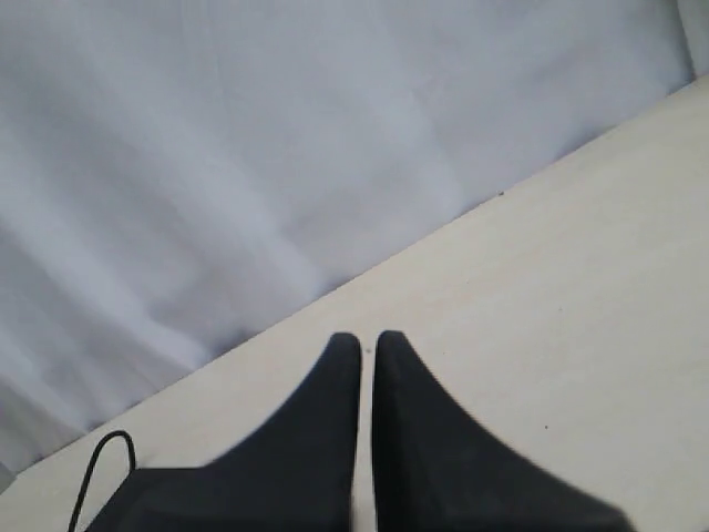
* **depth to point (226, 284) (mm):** 750
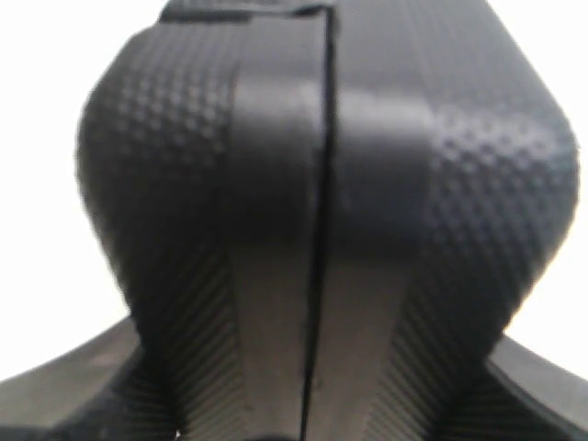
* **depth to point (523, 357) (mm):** 74
